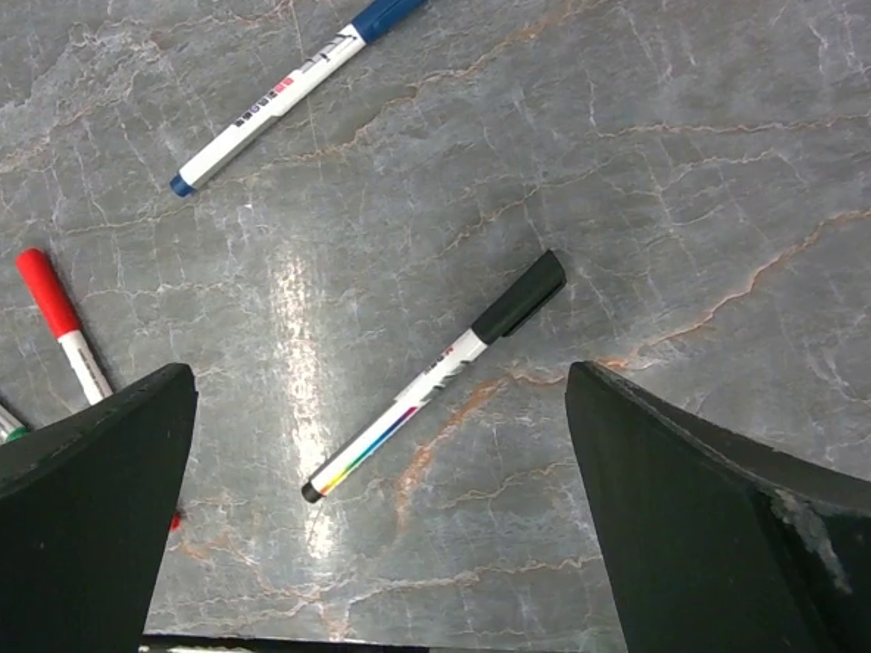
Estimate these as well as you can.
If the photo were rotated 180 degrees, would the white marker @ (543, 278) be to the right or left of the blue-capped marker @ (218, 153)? Left
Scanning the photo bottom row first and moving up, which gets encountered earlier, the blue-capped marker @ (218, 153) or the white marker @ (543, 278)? The white marker
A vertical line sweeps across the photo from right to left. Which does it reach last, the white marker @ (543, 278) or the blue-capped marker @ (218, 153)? The blue-capped marker
